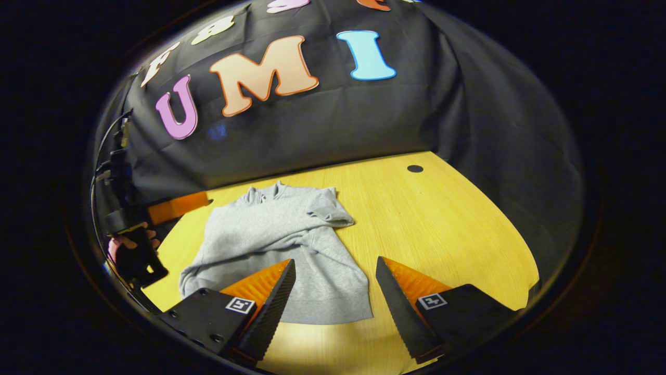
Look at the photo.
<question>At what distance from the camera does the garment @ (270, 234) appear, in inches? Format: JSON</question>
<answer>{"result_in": 12.4}</answer>
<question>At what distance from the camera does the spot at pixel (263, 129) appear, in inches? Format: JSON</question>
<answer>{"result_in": 21.5}</answer>
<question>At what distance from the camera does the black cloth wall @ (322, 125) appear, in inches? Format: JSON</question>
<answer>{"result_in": 21.6}</answer>
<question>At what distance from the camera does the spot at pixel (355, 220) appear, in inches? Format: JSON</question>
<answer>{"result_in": 14.3}</answer>
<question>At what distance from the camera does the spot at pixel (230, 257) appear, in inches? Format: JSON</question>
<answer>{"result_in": 11.3}</answer>
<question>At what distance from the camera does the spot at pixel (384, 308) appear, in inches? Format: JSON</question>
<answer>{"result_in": 7.2}</answer>
